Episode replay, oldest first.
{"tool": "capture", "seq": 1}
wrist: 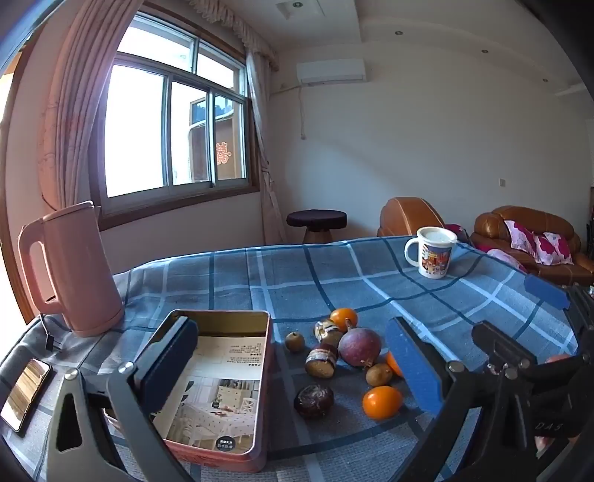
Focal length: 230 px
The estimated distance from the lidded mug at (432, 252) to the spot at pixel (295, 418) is 41.2cm.
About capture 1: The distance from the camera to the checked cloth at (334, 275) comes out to 46.0cm.
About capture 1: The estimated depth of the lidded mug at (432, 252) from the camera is 41.4cm.
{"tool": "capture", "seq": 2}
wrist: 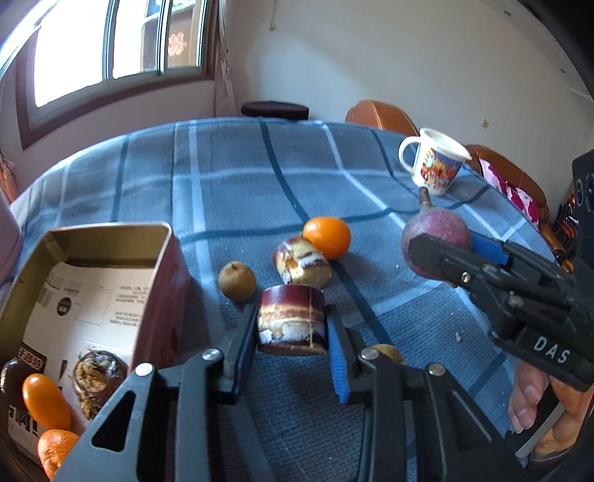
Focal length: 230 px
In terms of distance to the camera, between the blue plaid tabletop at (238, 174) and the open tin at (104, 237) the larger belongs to the blue plaid tabletop.
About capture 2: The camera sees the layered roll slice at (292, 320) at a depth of 9.5cm.
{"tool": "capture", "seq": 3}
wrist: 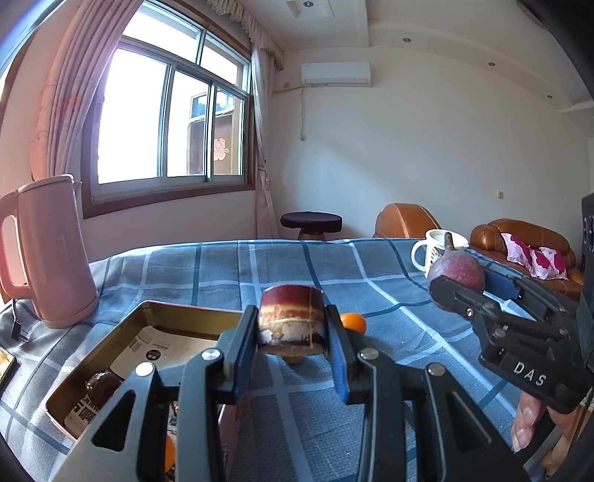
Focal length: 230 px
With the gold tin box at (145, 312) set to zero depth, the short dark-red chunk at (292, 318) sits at -13.9cm.
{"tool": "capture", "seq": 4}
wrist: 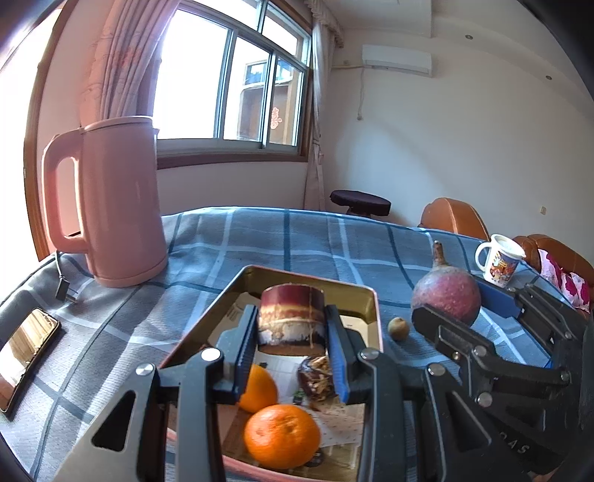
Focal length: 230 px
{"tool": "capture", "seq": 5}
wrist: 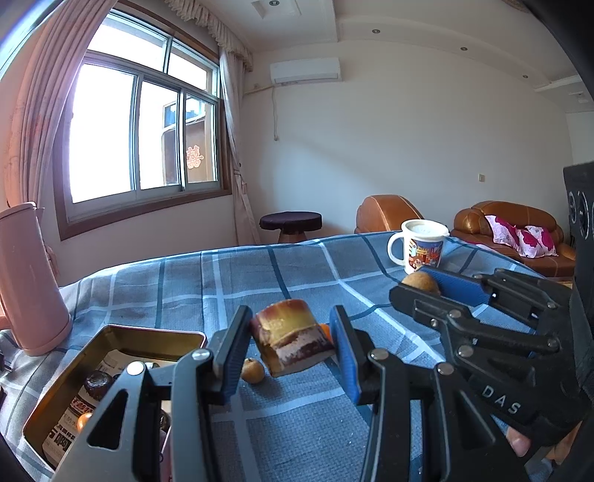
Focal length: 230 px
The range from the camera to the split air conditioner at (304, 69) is 185.7cm.
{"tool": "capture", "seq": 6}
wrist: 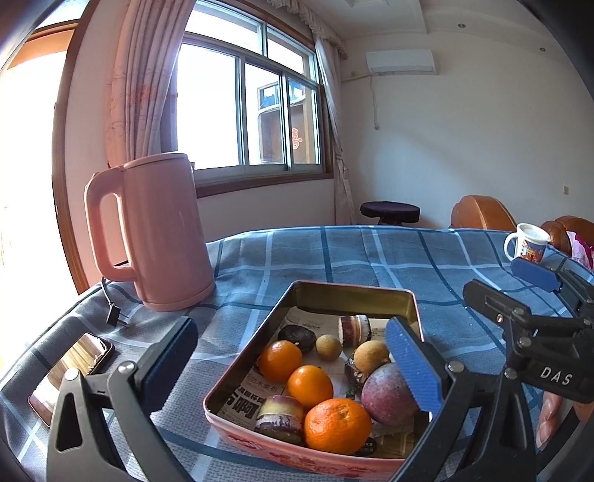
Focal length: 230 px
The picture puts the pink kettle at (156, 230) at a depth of 27.4cm.
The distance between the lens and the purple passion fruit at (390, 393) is 11.4cm.
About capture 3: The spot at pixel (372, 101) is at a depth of 196.4cm.
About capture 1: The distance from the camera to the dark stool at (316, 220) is 207.7cm.
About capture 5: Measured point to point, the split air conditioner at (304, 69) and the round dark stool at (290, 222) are 172.6cm apart.
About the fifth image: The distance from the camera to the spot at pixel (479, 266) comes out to 32.7cm.
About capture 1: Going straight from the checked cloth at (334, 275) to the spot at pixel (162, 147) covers 142.6cm.
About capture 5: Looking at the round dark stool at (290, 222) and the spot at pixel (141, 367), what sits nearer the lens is the spot at pixel (141, 367).
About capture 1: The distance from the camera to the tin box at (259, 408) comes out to 15.0cm.
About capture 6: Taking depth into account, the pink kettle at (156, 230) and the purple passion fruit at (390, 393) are 32.1cm apart.
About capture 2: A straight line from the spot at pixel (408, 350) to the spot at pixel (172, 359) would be 15.2cm long.
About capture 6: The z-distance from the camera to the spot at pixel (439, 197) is 199.0cm.
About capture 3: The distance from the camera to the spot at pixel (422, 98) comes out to 177.0cm.
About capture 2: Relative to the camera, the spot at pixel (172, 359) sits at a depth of 10.5cm.
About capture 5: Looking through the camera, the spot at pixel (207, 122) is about 190.2cm away.
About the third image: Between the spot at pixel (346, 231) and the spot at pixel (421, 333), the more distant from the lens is the spot at pixel (346, 231).
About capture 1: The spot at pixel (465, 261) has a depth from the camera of 42.3cm.
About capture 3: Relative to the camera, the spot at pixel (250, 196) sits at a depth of 228.2cm.
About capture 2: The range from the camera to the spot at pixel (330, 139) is 31.9cm.
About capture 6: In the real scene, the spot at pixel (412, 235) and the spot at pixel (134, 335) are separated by 51.1cm, point to point.
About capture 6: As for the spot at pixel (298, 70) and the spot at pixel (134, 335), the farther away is the spot at pixel (298, 70).
